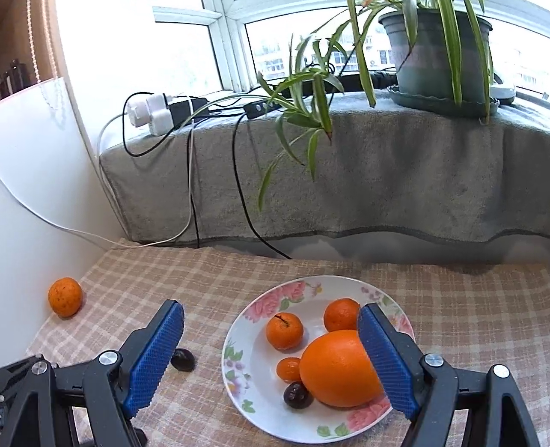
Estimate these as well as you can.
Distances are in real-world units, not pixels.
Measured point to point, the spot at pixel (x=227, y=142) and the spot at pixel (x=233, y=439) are 34 cm apart.
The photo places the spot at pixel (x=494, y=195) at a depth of 21 cm.
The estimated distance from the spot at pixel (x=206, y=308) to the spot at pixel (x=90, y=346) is 19 cm.
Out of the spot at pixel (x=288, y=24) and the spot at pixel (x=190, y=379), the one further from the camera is the spot at pixel (x=288, y=24).
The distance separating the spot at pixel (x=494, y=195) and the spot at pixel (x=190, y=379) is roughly 39 cm.
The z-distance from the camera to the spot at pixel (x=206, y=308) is 32 cm.
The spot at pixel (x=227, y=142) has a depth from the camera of 33 cm.
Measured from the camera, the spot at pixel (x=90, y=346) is 28 cm away.
